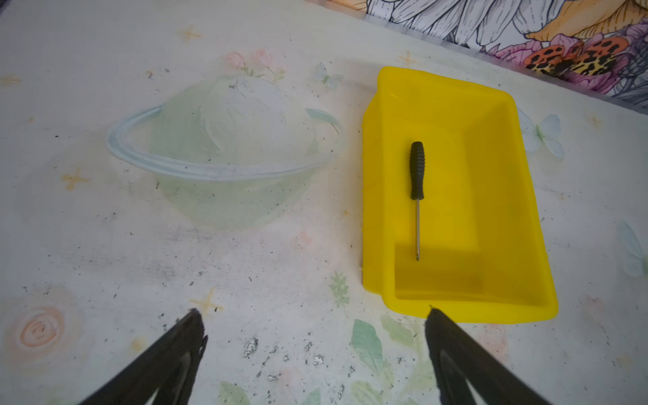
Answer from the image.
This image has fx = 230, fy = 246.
spatial distance the green ringed planet seen at (228,150) to the spot at (333,173) - 5.3 inches
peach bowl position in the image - not visible
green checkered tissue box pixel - not in view
the spot at (397,328) z distance from camera - 10.2 inches
